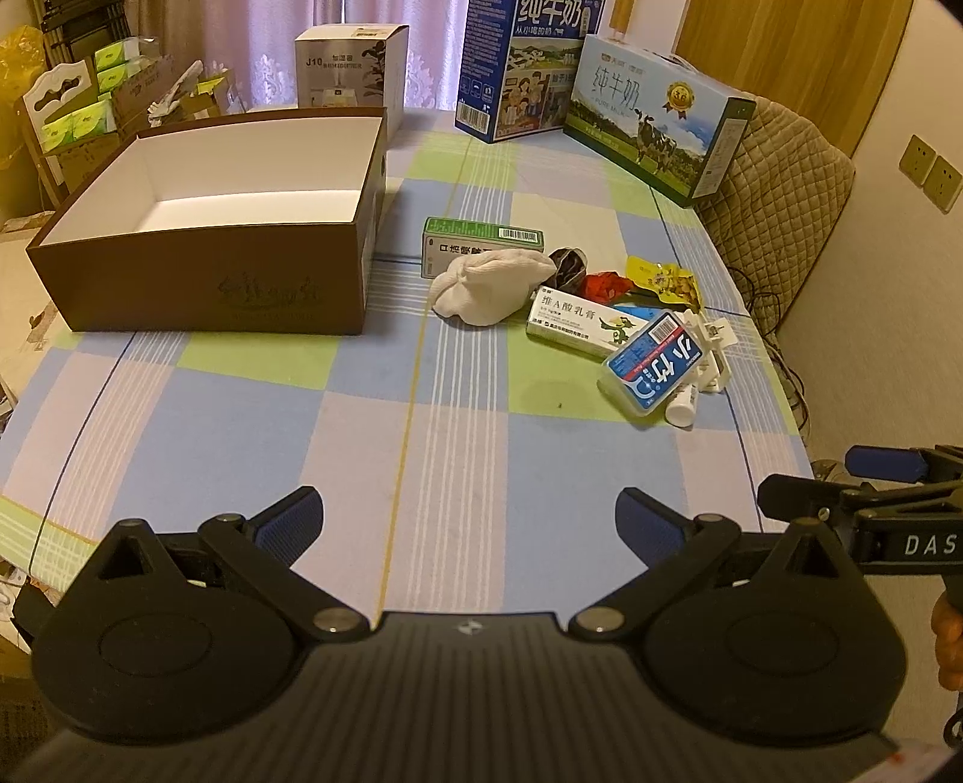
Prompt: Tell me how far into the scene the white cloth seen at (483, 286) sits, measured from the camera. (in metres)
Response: 0.361 metres.

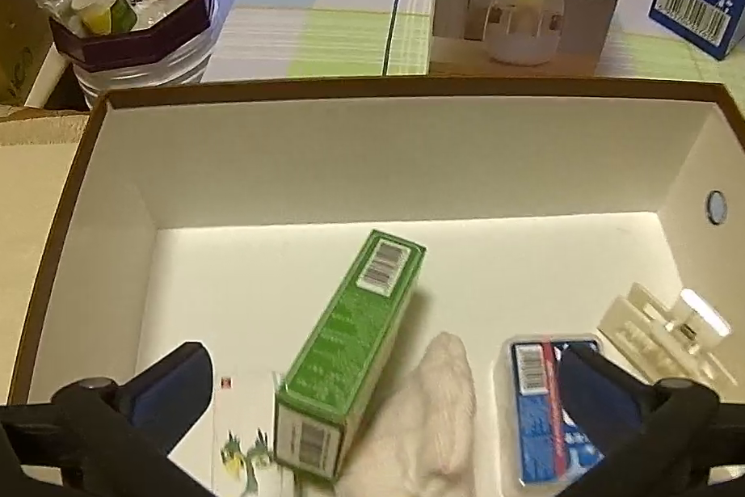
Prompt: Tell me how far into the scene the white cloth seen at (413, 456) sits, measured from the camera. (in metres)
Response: 0.221 metres.

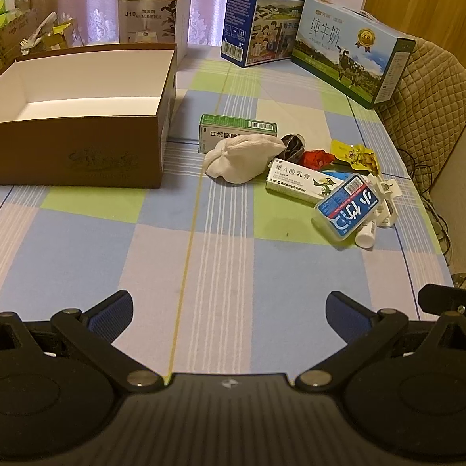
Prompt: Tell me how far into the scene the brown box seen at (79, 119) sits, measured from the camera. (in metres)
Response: 0.283 metres.

